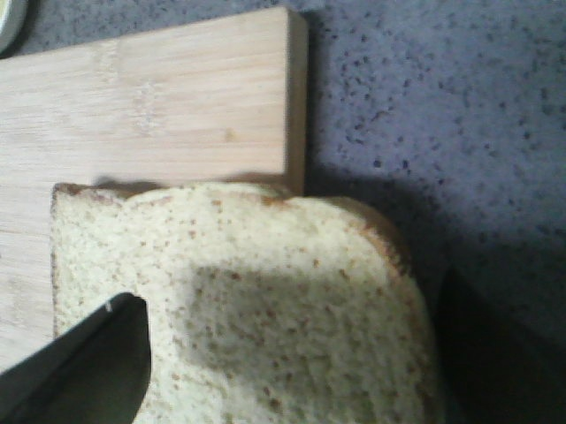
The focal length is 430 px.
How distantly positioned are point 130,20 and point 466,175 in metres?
0.160

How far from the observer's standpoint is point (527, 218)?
0.127 meters

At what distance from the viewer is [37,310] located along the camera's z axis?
202 mm

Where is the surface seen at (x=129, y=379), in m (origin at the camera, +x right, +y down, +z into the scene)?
(-0.036, 0.042, 0.105)

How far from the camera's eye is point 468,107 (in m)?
0.135

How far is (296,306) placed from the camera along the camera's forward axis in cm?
11.7

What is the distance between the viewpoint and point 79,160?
191 millimetres

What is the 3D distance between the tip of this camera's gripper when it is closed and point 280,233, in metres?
0.024

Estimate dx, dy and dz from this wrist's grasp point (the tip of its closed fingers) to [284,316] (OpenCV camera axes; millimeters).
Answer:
(-2, -1, 2)

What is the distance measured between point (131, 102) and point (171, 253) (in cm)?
7.4

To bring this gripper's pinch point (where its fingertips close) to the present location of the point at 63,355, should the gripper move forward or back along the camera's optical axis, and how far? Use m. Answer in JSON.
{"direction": "back", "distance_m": 0.033}

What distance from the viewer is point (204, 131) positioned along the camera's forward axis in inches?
6.28

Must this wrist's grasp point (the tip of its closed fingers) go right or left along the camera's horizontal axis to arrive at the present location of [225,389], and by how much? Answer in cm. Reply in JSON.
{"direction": "left", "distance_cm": 1.9}

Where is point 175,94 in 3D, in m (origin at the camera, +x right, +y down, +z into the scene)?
(-0.040, -0.041, 0.166)

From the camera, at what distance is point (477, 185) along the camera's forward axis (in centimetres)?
13.3

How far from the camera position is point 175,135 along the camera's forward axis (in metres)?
0.166

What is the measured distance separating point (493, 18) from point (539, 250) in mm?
70

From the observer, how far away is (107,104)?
0.183m

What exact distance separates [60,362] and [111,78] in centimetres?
13.3

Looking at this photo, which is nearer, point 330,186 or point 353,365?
point 353,365

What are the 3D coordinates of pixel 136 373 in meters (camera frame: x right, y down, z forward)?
(-0.035, 0.042, 0.108)

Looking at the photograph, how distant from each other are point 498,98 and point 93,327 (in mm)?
126

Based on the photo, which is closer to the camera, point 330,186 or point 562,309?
point 562,309

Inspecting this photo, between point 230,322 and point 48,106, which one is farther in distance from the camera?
point 48,106

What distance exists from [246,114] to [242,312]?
0.068m

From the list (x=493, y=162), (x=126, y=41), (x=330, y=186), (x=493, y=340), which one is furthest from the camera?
(x=126, y=41)

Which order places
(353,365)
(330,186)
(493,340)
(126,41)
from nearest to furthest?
1. (493,340)
2. (353,365)
3. (330,186)
4. (126,41)
